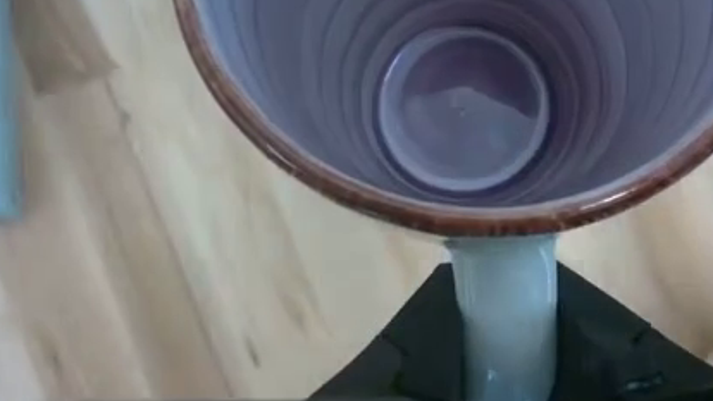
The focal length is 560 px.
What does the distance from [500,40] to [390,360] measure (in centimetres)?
12.2

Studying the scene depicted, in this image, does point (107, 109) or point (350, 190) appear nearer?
point (350, 190)

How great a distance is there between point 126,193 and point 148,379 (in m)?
0.090

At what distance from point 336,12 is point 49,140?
220mm

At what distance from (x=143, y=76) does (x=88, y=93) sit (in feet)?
0.090

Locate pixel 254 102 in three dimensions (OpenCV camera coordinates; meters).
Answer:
(-0.013, -0.013, 0.077)

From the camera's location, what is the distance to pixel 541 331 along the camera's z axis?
83 millimetres

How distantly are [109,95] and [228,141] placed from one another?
0.062m

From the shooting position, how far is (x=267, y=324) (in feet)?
0.934

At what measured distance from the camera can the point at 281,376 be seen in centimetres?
28.3

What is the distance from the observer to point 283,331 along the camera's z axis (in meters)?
0.284

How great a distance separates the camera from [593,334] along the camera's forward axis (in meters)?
0.071

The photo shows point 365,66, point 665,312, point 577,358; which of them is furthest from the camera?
point 665,312

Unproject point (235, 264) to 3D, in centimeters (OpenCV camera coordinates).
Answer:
(-5.9, 3.1, 28.7)

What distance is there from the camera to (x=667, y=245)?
28.3cm

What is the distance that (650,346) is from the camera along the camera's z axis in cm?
6.6

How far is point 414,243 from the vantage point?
286 millimetres

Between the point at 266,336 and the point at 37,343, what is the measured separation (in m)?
0.106

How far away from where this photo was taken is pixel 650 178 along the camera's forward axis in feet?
0.225

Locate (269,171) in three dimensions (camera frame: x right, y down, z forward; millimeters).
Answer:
(-43, -15, 291)

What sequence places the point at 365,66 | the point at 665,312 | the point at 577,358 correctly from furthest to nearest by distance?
the point at 665,312 > the point at 365,66 > the point at 577,358

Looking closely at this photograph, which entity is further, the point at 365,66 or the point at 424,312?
the point at 365,66
